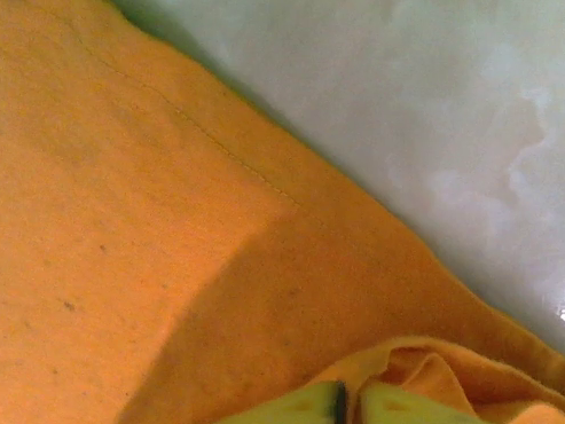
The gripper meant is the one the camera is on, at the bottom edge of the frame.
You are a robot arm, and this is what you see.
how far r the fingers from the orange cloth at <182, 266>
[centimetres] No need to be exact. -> Approx. 7 centimetres.
